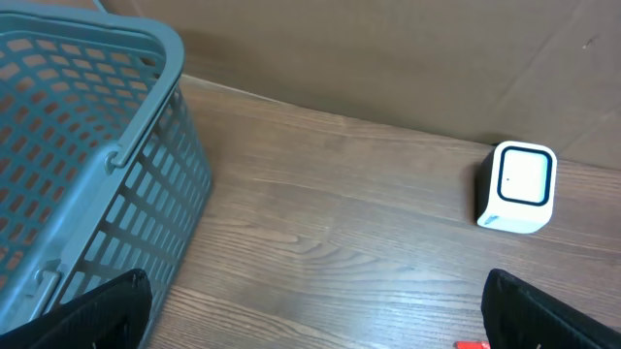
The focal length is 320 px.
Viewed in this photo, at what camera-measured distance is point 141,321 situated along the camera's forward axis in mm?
88

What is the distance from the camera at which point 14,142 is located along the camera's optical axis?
42.3 cm

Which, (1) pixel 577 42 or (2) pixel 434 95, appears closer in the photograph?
(1) pixel 577 42

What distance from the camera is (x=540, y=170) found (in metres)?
0.468

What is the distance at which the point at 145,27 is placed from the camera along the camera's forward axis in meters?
0.332

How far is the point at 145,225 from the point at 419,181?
1.421 feet

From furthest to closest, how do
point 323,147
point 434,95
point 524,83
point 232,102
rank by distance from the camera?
point 232,102 → point 323,147 → point 434,95 → point 524,83

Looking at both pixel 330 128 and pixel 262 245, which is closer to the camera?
pixel 262 245

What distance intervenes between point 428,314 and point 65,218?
0.594m

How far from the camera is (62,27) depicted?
14.32 inches

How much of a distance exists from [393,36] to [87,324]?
0.479 meters

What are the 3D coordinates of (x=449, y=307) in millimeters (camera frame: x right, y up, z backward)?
(205, -197, -465)

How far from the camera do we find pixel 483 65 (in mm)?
448

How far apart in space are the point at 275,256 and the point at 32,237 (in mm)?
370

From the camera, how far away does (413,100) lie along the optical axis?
54.8 centimetres

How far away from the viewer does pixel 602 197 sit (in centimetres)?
53.6

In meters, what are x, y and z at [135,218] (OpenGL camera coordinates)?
(-0.184, -0.045, -0.325)

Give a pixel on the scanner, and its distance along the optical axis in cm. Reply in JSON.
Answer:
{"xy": [517, 187], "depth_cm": 46.7}
